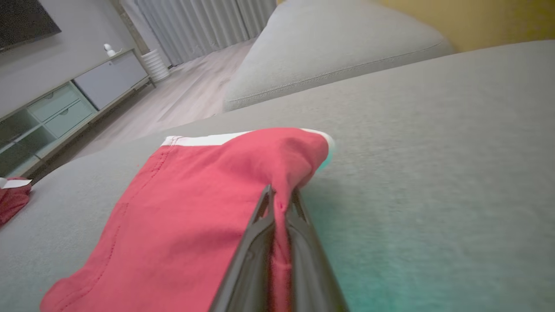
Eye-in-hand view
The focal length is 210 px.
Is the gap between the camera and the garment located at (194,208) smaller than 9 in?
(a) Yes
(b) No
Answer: (a) Yes
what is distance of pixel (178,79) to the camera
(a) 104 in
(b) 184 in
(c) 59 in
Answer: (a) 104 in
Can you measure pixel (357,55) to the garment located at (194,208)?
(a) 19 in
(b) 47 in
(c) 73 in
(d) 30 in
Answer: (a) 19 in
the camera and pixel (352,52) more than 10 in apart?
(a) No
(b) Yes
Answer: (b) Yes
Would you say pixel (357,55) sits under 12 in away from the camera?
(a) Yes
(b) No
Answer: (b) No
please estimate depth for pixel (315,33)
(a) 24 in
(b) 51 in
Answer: (a) 24 in
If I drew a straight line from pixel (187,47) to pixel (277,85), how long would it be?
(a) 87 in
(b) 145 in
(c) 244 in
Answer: (b) 145 in
